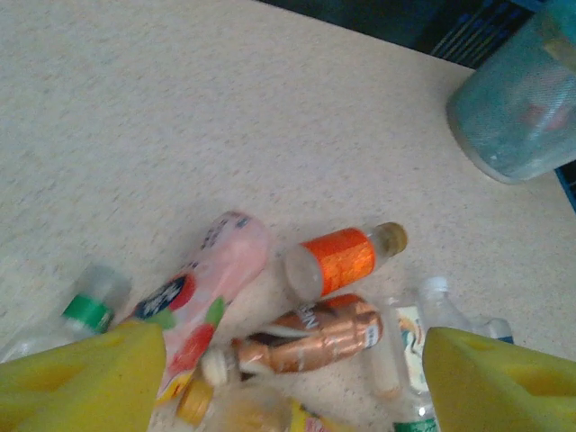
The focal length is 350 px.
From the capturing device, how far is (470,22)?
647 millimetres

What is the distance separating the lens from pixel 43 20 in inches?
15.17

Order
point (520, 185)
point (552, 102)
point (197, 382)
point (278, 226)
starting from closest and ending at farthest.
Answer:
point (197, 382)
point (278, 226)
point (552, 102)
point (520, 185)

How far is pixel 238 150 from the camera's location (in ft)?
1.378

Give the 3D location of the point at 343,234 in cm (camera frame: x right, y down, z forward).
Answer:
(5.7, 2.0, 36.4)

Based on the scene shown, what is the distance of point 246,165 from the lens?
416 millimetres

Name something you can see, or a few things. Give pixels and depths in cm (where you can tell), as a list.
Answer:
- green band [90,308]
- pink plastic bottle [220,274]: 28.8 cm
- copper-labelled bottle [315,335]: 30.5 cm
- orange label [340,261]: 33.8 cm

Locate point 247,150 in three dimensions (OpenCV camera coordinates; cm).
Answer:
(-4.9, -7.9, 42.6)

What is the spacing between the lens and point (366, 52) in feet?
2.026

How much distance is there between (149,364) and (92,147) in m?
0.328

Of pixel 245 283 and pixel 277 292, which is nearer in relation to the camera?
pixel 245 283

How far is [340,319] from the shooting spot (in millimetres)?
317

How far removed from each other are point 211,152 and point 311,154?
135 mm

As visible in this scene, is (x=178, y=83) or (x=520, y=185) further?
(x=520, y=185)

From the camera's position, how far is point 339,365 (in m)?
0.360

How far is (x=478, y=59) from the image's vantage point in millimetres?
737

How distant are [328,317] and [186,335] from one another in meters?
0.126
